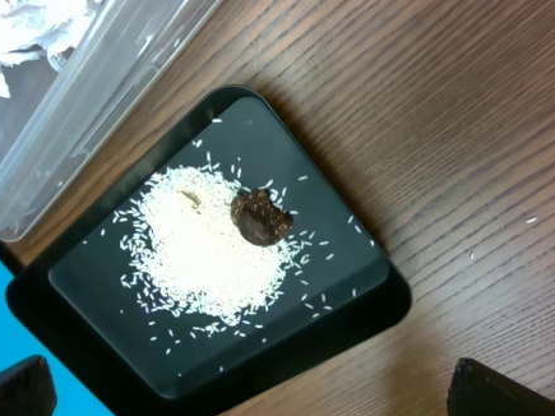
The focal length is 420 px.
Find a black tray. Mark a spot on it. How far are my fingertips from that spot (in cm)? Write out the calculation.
Where the fingertips would meet: pixel (248, 380), depth: about 9.5 cm
Black tray: pixel (166, 388), depth: about 38.6 cm
Forward = object depth - fingertip depth = 38.6 - 9.5 = 29.1 cm
Right of the fingertips: about -7.7 cm
Down from the fingertips: about 11.5 cm
Total distance = sqrt(forward^2 + right^2 + down^2) = sqrt(29.1^2 + (-7.7)^2 + 11.5^2) = 32.2 cm
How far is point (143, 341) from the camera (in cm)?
36.9
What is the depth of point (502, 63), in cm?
23.7
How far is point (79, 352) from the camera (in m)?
0.359
